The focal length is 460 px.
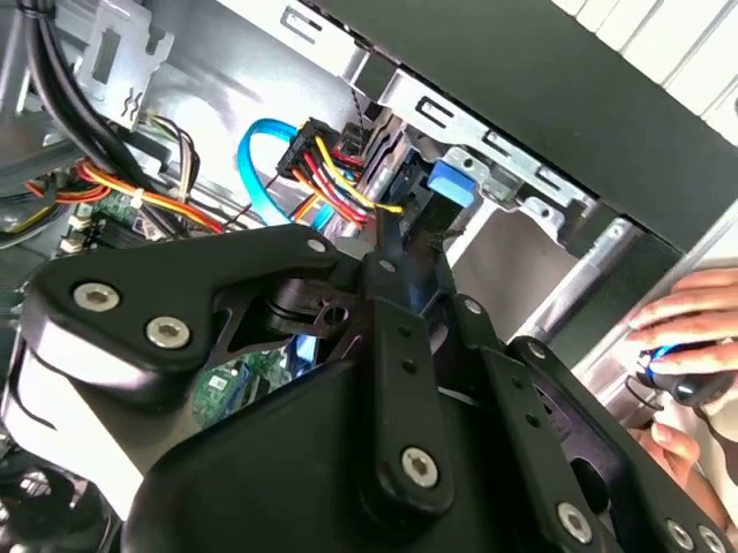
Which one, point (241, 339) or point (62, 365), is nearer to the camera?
point (62, 365)

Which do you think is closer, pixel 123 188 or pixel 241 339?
pixel 241 339

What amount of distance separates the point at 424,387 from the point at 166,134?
0.911ft

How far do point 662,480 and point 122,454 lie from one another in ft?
0.315

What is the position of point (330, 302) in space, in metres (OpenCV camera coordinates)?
(-0.009, 0.007, 0.112)

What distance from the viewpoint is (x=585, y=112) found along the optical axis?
0.454 feet

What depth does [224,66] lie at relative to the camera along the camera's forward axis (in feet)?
0.946

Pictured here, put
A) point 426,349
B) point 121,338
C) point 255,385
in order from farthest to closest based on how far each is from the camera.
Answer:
point 255,385 → point 426,349 → point 121,338

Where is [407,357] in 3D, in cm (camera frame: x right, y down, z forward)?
(0.7, 1.6, 8.5)

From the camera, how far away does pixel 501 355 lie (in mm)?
101

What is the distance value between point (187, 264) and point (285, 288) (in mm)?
26

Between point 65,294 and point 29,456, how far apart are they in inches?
14.50

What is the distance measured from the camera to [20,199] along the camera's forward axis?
0.963 ft

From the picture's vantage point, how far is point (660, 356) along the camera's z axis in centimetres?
36.0

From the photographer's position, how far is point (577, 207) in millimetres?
162

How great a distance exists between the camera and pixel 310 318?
11.3 centimetres

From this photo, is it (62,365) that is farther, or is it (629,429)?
(629,429)

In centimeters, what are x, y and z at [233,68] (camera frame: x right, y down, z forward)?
(-8.5, -13.1, 28.9)

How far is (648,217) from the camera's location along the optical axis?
0.504 ft

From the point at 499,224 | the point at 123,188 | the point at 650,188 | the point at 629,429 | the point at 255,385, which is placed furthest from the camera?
the point at 629,429

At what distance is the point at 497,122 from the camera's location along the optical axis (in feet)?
0.458

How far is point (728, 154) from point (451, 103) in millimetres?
91

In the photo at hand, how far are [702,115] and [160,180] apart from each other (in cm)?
37.4
